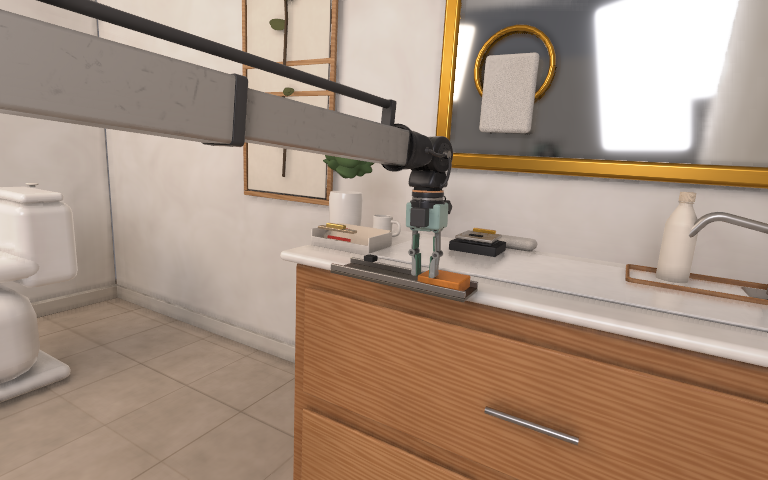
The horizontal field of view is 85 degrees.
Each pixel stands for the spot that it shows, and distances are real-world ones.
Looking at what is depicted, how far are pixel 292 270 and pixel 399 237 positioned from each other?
2.998 feet

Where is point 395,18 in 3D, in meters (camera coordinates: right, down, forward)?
(0.046, -0.889, 1.692)

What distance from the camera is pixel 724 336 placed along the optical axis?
0.717 metres

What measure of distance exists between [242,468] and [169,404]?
553mm

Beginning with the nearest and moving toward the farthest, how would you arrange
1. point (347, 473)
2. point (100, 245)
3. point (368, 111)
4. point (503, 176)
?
point (347, 473) < point (503, 176) < point (368, 111) < point (100, 245)

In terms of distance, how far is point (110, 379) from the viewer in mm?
1978

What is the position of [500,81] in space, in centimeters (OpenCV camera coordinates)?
(40.1, -54.5, 145.1)

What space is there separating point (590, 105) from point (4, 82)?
4.796 feet

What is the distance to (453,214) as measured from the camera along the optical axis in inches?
66.50

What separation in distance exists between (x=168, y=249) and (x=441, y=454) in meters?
2.283

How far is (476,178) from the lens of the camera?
162.2 centimetres

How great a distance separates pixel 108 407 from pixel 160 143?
152.2 centimetres

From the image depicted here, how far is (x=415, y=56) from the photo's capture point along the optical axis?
167.3 cm

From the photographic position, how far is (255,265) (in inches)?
90.42

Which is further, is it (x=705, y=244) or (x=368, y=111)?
(x=368, y=111)

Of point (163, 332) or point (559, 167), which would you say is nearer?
point (559, 167)

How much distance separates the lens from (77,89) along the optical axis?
367 millimetres

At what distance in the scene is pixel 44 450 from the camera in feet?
4.943

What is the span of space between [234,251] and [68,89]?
2090 millimetres

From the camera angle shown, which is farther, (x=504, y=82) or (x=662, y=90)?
(x=504, y=82)

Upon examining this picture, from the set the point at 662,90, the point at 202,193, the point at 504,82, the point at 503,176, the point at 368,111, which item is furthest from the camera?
the point at 202,193

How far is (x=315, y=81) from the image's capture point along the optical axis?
58.7cm

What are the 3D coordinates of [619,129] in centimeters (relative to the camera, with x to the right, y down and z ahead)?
(75.2, -35.3, 134.6)
